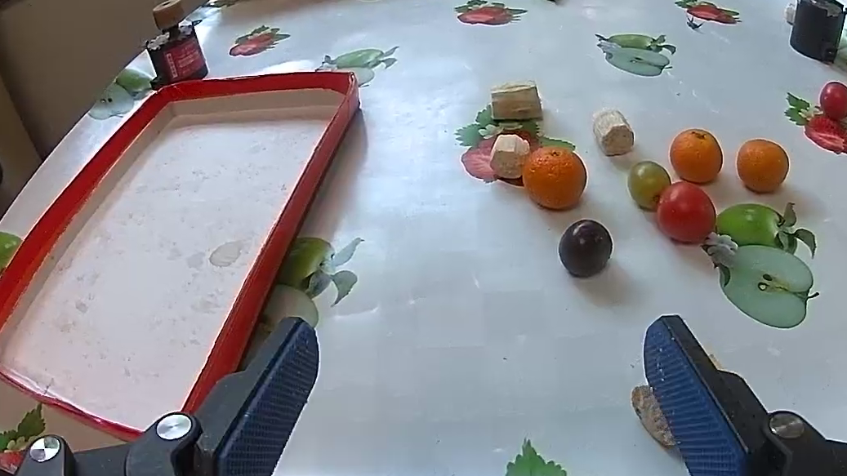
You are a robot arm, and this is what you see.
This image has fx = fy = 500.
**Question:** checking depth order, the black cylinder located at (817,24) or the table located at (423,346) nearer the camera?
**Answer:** From the camera's viewpoint, the closer of the black cylinder located at (817,24) and the table located at (423,346) is the table.

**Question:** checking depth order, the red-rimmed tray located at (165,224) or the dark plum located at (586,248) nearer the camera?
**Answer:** From the camera's viewpoint, the closer of the red-rimmed tray located at (165,224) and the dark plum located at (586,248) is the dark plum.

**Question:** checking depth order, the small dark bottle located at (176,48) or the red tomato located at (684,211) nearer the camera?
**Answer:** From the camera's viewpoint, the closer of the small dark bottle located at (176,48) and the red tomato located at (684,211) is the red tomato.

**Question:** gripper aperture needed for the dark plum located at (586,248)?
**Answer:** The dark plum located at (586,248) is roughly 3 cm across.

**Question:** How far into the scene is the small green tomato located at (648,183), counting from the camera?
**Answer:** The estimated depth of the small green tomato located at (648,183) from the camera is 27 cm.

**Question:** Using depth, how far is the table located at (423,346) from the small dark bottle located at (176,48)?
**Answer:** Measured point to point, the table located at (423,346) and the small dark bottle located at (176,48) are 41 cm apart.

